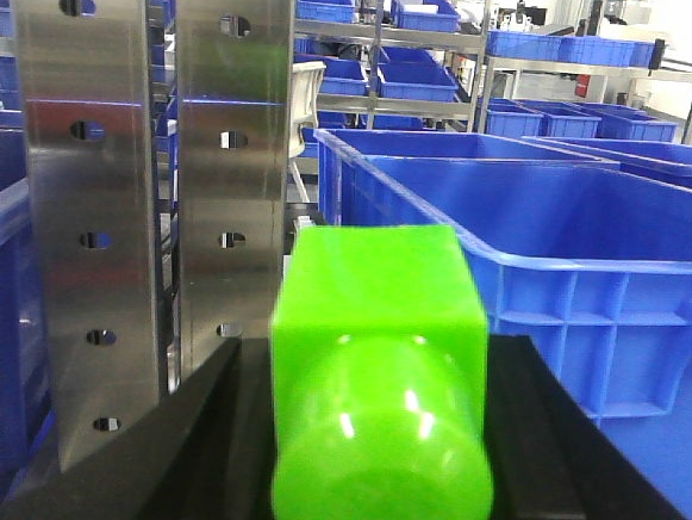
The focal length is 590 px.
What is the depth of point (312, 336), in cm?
8.6
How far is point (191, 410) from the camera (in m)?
0.087
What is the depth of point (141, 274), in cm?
25.8
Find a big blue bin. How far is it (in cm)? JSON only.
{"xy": [628, 274], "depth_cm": 27.4}
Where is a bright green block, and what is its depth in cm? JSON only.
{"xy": [379, 322], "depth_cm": 8.7}
